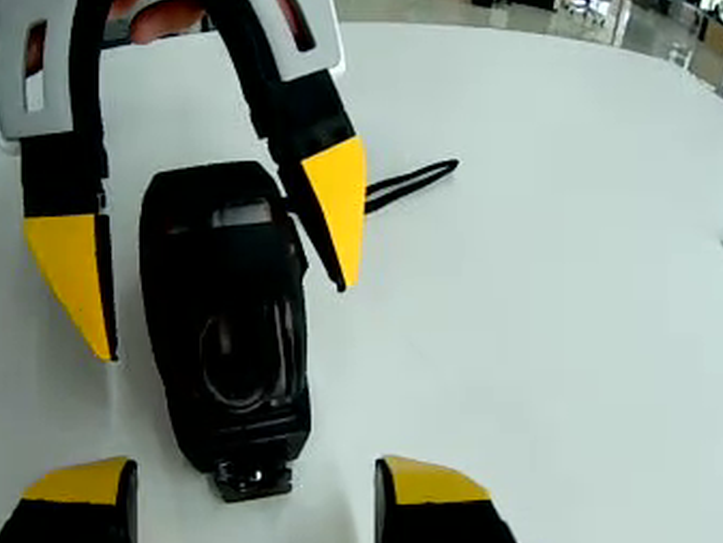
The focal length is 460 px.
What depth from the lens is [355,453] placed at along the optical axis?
0.157 m

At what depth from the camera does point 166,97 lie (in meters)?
0.328

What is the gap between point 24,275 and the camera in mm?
186

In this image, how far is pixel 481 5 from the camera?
11.794 ft

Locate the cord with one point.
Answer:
(423, 177)

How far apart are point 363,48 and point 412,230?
0.949 ft

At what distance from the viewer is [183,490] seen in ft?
0.447

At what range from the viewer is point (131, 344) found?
0.173m

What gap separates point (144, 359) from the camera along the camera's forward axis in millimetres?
169

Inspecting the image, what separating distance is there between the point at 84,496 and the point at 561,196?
1.013 ft

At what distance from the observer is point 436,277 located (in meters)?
0.223

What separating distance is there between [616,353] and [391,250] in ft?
0.434

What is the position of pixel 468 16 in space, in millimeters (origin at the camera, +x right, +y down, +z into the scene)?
(984, -2037, 3242)

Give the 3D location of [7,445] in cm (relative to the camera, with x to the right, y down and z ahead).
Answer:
(-13.3, 7.2, 12.8)

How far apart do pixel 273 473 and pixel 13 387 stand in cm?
11.9

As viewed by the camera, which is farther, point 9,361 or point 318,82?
point 9,361

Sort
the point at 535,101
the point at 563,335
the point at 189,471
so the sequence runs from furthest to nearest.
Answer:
the point at 535,101
the point at 563,335
the point at 189,471

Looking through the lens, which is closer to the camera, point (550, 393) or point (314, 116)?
point (314, 116)
